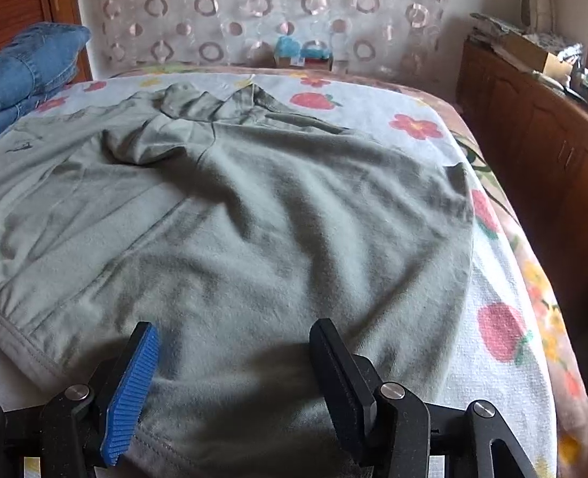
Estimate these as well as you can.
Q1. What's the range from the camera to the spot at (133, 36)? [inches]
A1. 66.2 in

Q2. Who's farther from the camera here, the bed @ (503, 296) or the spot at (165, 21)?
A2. the spot at (165, 21)

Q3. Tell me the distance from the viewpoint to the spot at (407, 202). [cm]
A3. 19.6 cm

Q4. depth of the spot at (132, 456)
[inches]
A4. 3.3 in

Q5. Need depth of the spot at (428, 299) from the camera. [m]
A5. 0.138 m

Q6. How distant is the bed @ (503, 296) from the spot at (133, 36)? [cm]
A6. 234.7 cm

